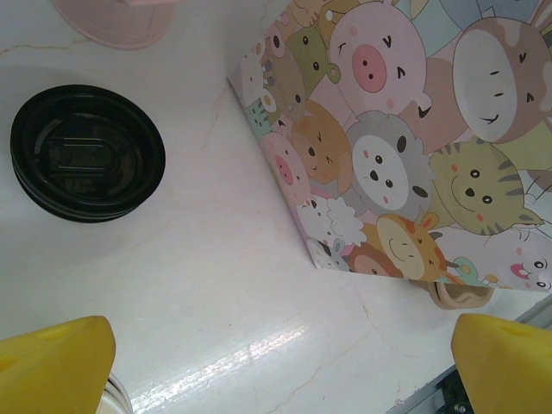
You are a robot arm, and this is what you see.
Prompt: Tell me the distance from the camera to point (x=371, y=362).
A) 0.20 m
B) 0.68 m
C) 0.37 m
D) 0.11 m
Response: C

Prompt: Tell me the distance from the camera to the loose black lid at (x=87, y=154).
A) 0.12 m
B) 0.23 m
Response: B

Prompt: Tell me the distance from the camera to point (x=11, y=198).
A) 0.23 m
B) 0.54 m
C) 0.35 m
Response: A

